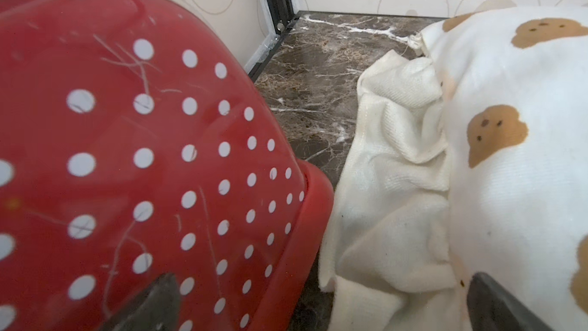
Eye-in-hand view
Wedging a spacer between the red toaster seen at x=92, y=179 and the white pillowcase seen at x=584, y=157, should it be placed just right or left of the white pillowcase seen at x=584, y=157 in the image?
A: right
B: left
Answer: B
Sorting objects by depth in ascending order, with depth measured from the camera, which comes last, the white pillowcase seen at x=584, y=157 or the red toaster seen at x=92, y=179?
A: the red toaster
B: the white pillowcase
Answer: B
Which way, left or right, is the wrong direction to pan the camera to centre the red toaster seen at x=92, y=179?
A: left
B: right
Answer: B
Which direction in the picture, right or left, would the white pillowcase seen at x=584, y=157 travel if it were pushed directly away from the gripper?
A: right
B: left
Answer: A
